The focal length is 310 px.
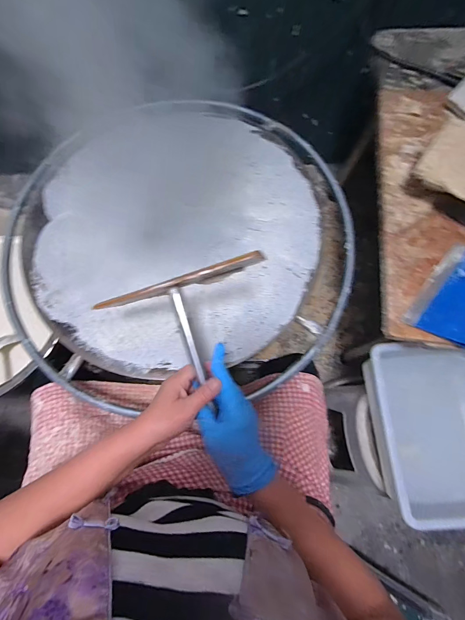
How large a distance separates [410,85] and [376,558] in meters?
1.278

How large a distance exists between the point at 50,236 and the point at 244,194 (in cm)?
38.5

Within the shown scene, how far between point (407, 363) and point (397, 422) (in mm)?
128

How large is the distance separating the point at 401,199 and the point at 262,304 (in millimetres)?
356

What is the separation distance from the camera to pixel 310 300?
46.18 inches

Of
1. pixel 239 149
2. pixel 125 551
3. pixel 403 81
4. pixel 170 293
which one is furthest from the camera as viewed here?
pixel 403 81

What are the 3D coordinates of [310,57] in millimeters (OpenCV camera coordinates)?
(216, -718, 949)

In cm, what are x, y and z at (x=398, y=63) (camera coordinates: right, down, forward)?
(38.3, -57.8, 79.9)

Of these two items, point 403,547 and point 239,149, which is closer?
point 239,149

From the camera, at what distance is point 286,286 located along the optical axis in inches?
22.39

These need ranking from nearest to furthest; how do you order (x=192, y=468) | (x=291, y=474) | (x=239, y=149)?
(x=192, y=468)
(x=291, y=474)
(x=239, y=149)

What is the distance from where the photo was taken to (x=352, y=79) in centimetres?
101.4

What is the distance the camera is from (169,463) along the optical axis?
1.518 ft

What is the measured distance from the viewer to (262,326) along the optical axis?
540 mm

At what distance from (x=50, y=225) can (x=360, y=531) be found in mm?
1197

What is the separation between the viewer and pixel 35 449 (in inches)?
20.57

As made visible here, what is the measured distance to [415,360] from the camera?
2.309 ft

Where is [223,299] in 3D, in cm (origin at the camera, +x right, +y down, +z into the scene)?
(-2.0, -1.7, 55.5)

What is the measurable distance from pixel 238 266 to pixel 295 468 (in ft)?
1.241

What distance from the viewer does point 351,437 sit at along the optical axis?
2.570 ft

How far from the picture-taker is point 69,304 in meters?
0.540

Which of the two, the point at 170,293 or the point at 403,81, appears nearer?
the point at 170,293
